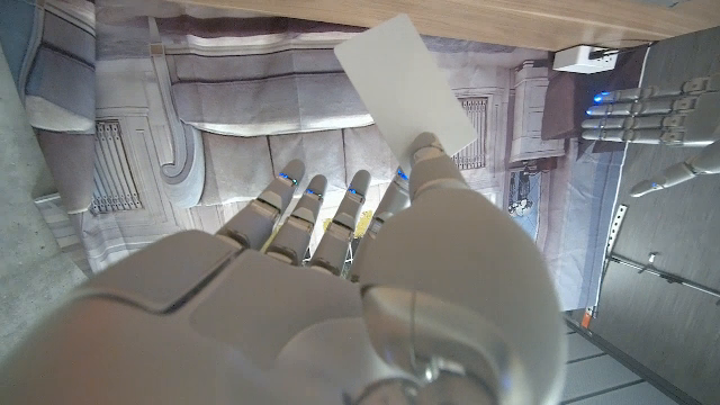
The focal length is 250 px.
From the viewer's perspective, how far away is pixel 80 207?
523mm

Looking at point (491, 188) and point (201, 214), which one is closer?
point (201, 214)

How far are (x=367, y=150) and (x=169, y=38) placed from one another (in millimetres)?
483

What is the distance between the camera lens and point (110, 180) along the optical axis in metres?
0.548

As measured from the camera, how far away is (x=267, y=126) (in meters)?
0.607

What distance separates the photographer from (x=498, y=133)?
29.45 inches

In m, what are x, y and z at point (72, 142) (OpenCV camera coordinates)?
(-0.568, -0.123, 0.502)

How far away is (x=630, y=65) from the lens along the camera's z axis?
0.791m

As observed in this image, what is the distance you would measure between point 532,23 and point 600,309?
2161 millimetres

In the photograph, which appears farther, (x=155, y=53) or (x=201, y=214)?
(x=201, y=214)

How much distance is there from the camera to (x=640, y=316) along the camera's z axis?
160.6cm

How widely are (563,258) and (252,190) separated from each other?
1.069 meters

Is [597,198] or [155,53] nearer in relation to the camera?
[155,53]

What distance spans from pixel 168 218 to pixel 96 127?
0.217 meters

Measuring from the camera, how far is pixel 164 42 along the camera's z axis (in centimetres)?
52.3

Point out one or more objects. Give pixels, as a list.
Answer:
- thin white rectangular card [401,77]

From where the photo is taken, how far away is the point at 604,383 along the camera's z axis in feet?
4.985

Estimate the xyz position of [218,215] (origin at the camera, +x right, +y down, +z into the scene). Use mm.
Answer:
(-349, 16, 638)
